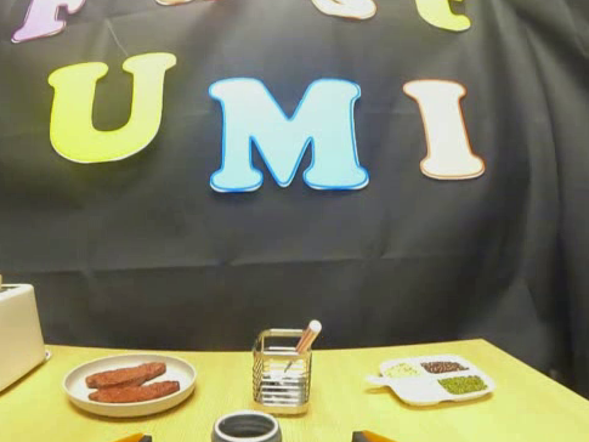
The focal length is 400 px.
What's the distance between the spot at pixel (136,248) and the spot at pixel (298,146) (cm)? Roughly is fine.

I'd say 41 cm.

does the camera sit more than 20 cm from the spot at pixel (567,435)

yes

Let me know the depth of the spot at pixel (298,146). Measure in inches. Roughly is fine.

Somewhere near 32 in.

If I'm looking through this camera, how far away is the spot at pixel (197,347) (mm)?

Maybe 760 mm.

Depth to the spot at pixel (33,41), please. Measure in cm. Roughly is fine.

The spot at pixel (33,41) sits about 84 cm away.

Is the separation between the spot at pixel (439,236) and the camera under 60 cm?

no

